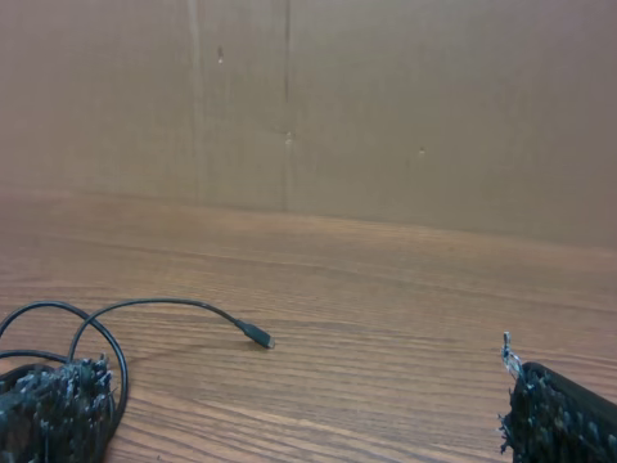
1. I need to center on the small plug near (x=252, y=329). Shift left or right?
left
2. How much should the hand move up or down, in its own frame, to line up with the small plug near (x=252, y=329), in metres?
down: 0.172
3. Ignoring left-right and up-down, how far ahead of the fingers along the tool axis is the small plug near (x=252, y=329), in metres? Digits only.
0.239
